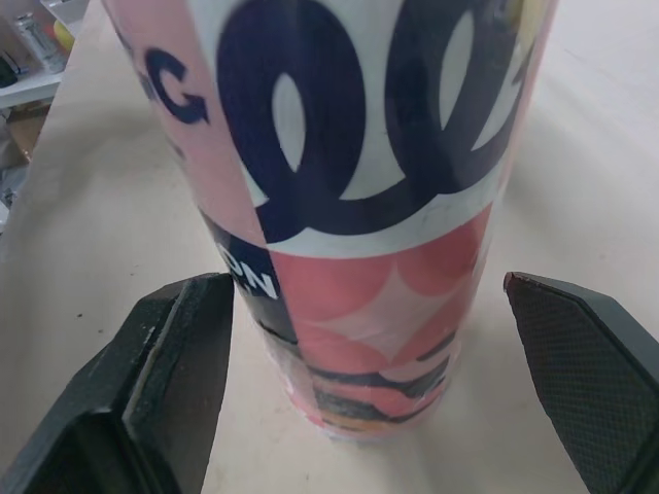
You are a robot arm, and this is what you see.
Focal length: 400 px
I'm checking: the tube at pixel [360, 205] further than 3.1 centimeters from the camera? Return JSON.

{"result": true}

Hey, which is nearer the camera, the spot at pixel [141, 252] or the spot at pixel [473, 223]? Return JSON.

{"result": "spot at pixel [473, 223]"}

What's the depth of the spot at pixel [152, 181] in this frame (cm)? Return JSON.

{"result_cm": 22.3}

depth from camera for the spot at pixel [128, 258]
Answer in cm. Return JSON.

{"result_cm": 18.4}

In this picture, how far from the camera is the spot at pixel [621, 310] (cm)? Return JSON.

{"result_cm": 7.1}

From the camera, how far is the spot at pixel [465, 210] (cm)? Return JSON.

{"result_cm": 6.3}

